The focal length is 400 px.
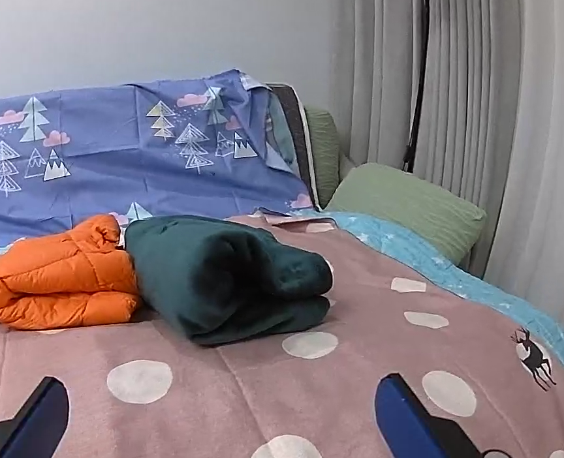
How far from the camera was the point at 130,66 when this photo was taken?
3.912 feet

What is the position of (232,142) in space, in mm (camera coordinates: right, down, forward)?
(-148, -269, 1221)

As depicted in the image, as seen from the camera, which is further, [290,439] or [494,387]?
[494,387]

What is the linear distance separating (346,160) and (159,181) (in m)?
0.687

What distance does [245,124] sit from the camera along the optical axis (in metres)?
1.239

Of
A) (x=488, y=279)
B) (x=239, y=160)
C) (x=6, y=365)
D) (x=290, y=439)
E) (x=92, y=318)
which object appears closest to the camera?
(x=290, y=439)

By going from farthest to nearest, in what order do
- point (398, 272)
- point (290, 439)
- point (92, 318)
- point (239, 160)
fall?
point (239, 160)
point (398, 272)
point (92, 318)
point (290, 439)

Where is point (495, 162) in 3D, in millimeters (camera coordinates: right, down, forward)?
(575, -187, 959)

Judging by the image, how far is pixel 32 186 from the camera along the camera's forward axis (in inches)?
38.56

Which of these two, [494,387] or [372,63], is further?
[372,63]

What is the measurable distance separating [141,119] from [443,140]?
0.902 m

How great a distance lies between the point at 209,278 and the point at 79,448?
0.198m

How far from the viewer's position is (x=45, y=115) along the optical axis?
101.9 cm

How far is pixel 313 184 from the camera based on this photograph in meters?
1.330

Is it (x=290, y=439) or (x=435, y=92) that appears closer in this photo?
(x=290, y=439)

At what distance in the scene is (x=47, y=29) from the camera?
1.035 m

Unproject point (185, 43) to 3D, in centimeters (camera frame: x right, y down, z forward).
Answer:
(-31.3, -64.9, 125.9)

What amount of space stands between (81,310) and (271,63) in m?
1.249

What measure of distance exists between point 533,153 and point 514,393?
719mm

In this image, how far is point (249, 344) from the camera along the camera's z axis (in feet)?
1.332

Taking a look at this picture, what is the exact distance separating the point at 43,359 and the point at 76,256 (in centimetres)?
15.1

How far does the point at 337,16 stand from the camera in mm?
1466

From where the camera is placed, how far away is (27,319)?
1.268ft
